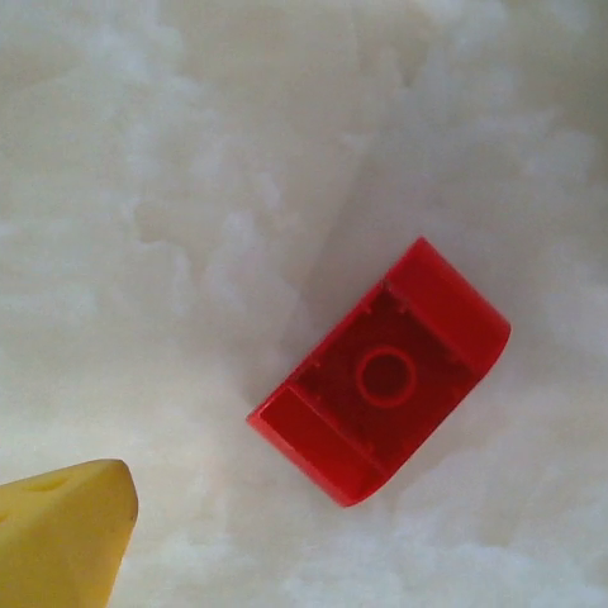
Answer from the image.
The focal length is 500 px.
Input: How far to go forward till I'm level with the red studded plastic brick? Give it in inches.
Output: 1.1
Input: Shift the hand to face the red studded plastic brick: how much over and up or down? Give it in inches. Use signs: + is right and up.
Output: +0.2, +0.5
